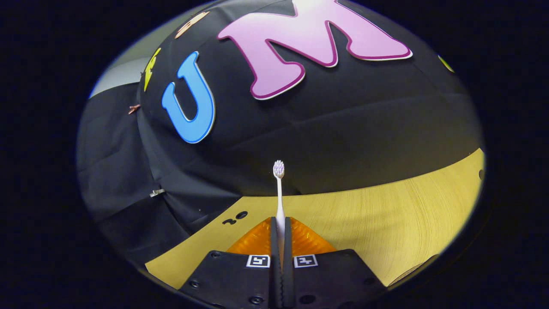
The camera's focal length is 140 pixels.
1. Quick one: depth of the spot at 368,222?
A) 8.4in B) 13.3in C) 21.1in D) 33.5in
A
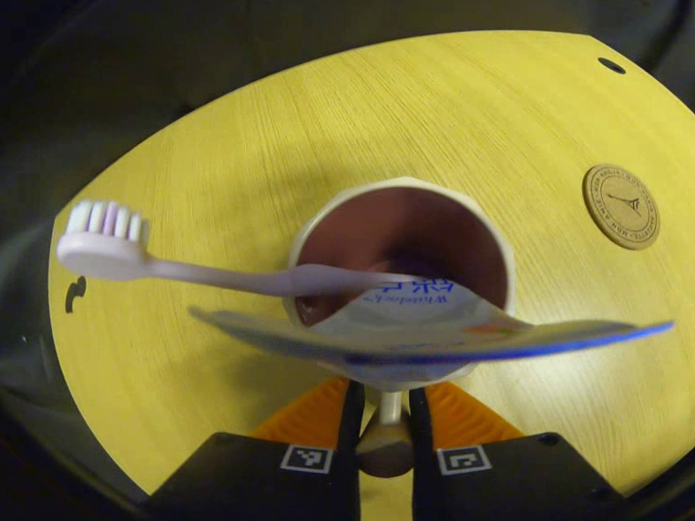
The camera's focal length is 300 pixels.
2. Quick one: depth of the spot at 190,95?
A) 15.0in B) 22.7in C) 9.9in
C
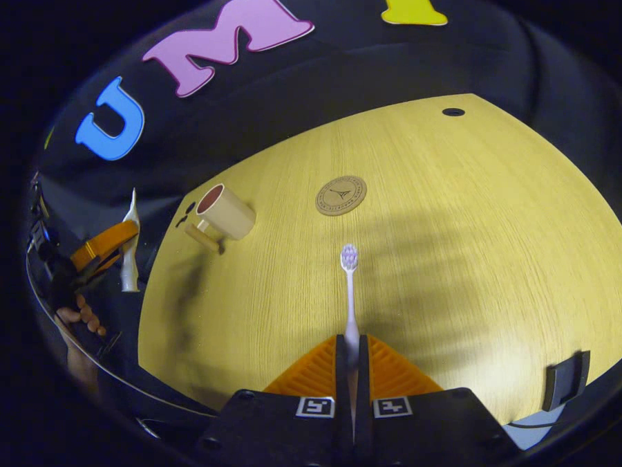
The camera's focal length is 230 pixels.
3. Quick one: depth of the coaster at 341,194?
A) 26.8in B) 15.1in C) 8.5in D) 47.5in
B
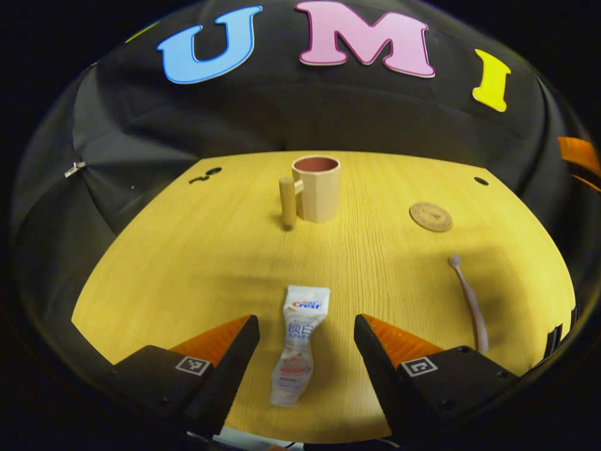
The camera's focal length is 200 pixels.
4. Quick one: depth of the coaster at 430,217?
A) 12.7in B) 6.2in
A
